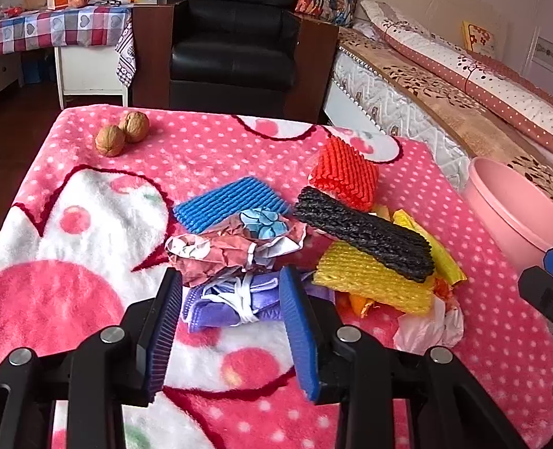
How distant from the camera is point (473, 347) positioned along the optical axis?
215 mm

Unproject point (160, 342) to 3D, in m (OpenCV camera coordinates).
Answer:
(-0.031, 0.034, 0.081)

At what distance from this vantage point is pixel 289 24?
1348 mm

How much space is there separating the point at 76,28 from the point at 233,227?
1.43m

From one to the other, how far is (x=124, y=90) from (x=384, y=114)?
114.4 centimetres

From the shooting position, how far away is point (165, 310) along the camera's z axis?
0.09m

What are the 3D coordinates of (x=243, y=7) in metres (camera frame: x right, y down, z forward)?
(-0.145, -1.173, 1.432)

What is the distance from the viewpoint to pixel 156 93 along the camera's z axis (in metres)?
1.27

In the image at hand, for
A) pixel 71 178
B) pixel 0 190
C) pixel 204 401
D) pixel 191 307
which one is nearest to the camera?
pixel 204 401

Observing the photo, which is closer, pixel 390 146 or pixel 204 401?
pixel 204 401

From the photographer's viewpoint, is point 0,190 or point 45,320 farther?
point 0,190

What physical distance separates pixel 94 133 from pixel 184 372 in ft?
0.94

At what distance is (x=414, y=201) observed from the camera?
356 millimetres

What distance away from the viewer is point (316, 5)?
4.689 feet

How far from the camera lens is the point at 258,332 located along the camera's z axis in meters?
0.20

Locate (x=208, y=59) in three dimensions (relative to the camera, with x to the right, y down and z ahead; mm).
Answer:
(-275, -704, 1202)

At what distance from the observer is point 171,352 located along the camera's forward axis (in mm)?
172

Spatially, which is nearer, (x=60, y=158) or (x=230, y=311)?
(x=230, y=311)

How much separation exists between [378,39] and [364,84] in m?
0.53

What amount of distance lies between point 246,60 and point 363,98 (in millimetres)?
531

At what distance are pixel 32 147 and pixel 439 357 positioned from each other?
1.48m

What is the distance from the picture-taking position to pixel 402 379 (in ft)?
0.24

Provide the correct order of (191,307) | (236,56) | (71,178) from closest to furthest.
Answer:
(191,307), (71,178), (236,56)
